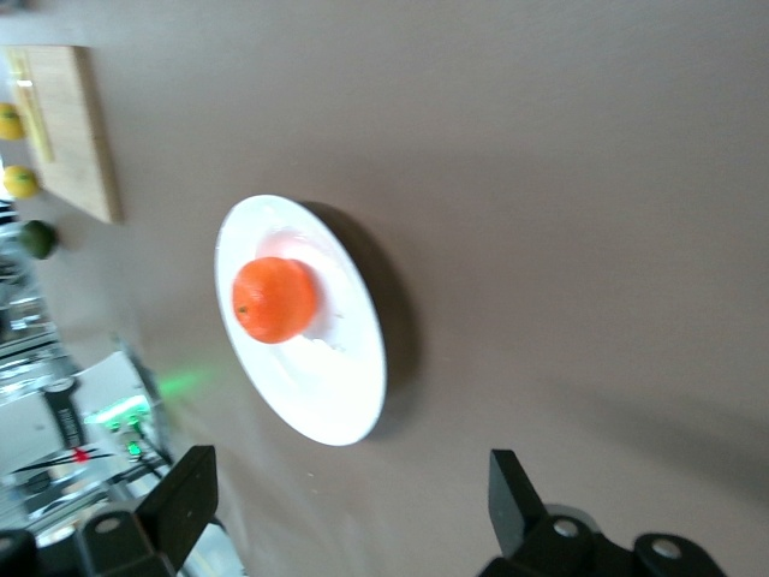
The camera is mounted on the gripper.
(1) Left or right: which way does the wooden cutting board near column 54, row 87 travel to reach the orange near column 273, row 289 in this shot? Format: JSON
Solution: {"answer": "right"}
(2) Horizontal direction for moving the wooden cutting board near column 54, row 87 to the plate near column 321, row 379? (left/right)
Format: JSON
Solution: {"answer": "right"}
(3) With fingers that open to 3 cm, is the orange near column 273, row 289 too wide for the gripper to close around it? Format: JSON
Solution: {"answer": true}
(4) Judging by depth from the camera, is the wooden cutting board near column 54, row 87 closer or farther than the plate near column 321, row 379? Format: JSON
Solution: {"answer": "farther"}
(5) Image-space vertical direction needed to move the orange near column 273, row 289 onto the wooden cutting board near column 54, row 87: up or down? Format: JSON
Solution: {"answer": "up"}
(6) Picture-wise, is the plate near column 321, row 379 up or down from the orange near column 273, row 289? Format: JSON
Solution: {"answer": "down"}
